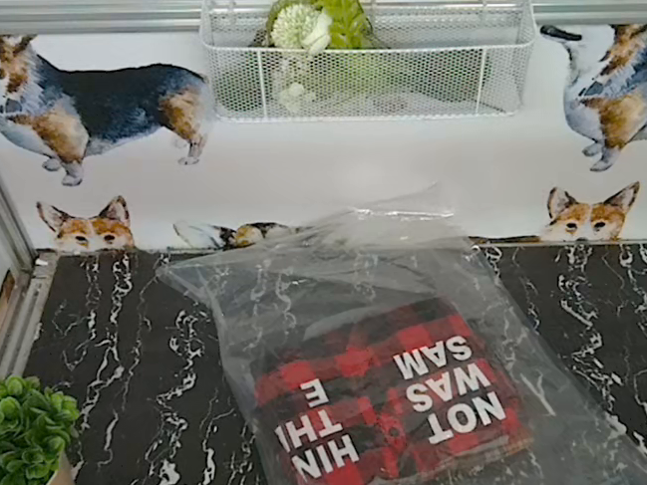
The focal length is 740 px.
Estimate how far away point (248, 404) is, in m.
0.962
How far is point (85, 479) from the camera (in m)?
0.985
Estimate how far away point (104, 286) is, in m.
1.204
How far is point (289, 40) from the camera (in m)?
0.859
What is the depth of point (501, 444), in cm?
95.8
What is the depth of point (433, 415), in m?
0.930
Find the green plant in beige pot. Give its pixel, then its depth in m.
(6, 461), 0.821 m
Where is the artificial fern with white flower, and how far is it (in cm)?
(327, 20), 83.3 cm
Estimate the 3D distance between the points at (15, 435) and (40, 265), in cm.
50.5
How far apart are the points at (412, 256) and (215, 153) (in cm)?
35.6
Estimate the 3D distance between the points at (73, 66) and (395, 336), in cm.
57.2
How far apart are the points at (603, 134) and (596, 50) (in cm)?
15.1
